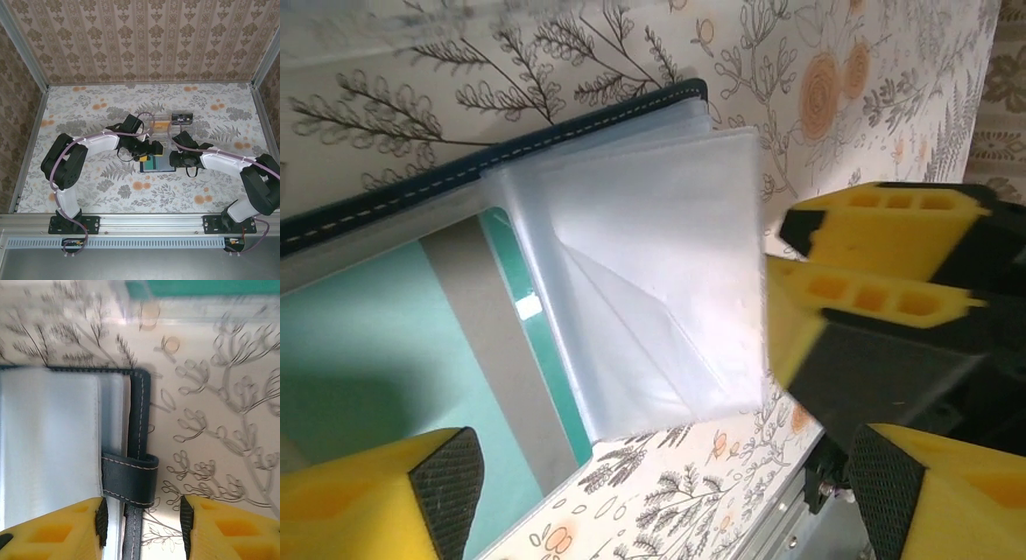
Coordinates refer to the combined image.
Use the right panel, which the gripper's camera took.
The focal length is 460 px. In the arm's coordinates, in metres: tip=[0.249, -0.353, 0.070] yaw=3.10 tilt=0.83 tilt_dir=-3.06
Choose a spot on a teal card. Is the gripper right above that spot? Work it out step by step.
Teal card: pixel (362, 350)
Spot straight below the gripper: (545, 372)
Offset right in the picture ≈ -0.039 m
Offset up in the picture ≈ 0.022 m
Picture right, in the arm's axes = (cos(yaw), sin(yaw)) = (cos(3.10), sin(3.10)) = (-0.999, 0.042)
Picture up, in the arm's axes = (-sin(yaw), cos(yaw)) = (-0.042, -0.999)
Move = offset right × picture right + offset up × picture up = -0.039 × (-0.999, 0.042) + 0.022 × (-0.042, -0.999) = (0.038, -0.024) m
Goal = tip + move = (0.249, -0.353) + (0.038, -0.024) = (0.287, -0.377) m
Length of the move = √(0.038² + (-0.024)²) = 0.045 m
Lined up (within 0.02 m)? 0.045 ≥ 0.02, so no
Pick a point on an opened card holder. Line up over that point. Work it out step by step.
Opened card holder: pixel (513, 154)
Spot straight below the gripper: (545, 372)
Offset right in the picture ≈ 0.003 m
Offset up in the picture ≈ 0.055 m
Picture right, in the arm's axes = (cos(yaw), sin(yaw)) = (cos(3.10), sin(3.10)) = (-0.999, 0.042)
Picture up, in the arm's axes = (-sin(yaw), cos(yaw)) = (-0.042, -0.999)
Move = offset right × picture right + offset up × picture up = 0.003 × (-0.999, 0.042) + 0.055 × (-0.042, -0.999) = (-0.005, -0.055) m
Goal = tip + move = (0.249, -0.353) + (-0.005, -0.055) = (0.244, -0.408) m
Length of the move = √((-0.005)² + (-0.055)²) = 0.055 m
Lined up already (within 0.02 m)? 0.055 ≥ 0.02, so no
